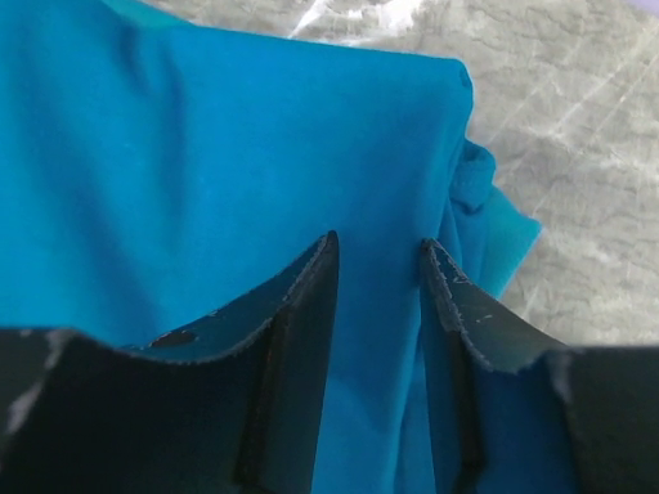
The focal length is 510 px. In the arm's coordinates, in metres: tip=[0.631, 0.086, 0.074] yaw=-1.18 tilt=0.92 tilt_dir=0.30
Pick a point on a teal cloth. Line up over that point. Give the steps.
Teal cloth: at (173, 156)
Where the gripper would land: (377, 246)
Offset right in the image ≈ -0.063 m
Offset up in the image ≈ 0.027 m
Image right, in the arm's axes = (cos(yaw), sin(yaw)) = (cos(-1.18), sin(-1.18)) = (0.381, -0.925)
Image up, in the arm's axes = (-sin(yaw), cos(yaw)) = (0.925, 0.381)
Move = offset right × image right + offset up × image up = -0.063 × (0.381, -0.925) + 0.027 × (0.925, 0.381) = (0.001, 0.069) m
New position = tip + move = (0.631, 0.086) + (0.001, 0.069) = (0.632, 0.155) m
Length of the move = √(0.001² + 0.069²) = 0.069 m
Lined up before moving (within 0.02 m)? 0.069 ≥ 0.02, so no
